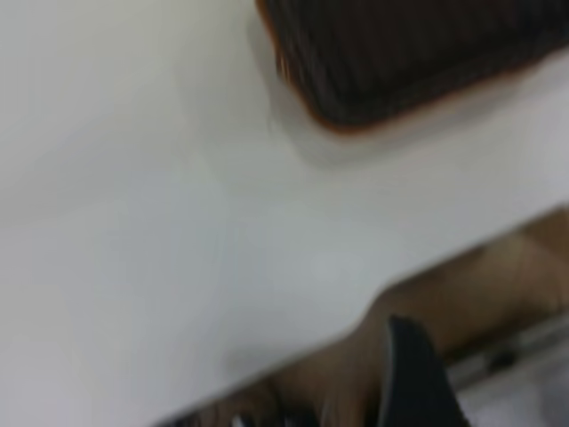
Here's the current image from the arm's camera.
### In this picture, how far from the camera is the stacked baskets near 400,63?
531 mm

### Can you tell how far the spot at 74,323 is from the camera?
528 mm

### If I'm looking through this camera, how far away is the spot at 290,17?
463 mm

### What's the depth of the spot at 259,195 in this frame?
552 mm

